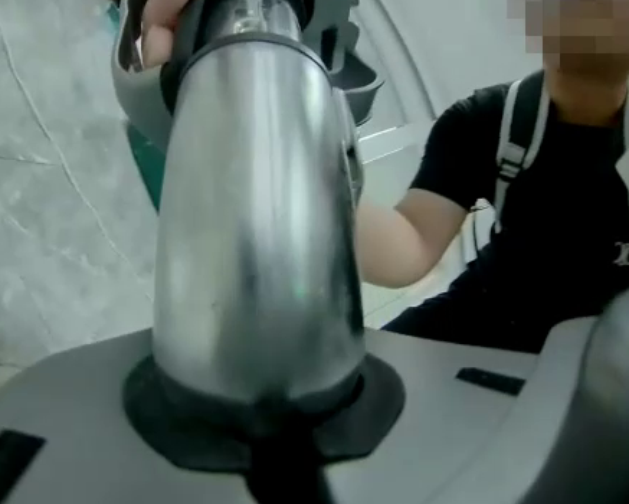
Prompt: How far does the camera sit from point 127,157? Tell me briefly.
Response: Somewhere near 29.0 inches.

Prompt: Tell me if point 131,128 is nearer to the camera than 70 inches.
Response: Yes

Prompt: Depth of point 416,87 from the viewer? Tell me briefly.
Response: Close to 83.5 inches.

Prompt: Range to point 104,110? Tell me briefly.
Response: Close to 21.4 inches.

